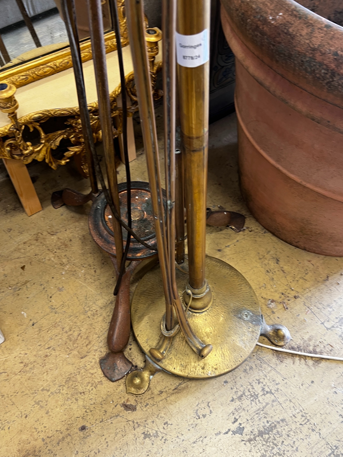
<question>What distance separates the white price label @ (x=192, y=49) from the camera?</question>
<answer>0.748 meters from the camera.</answer>
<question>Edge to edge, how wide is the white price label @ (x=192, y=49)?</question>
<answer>The white price label @ (x=192, y=49): about 0.063 meters.</answer>
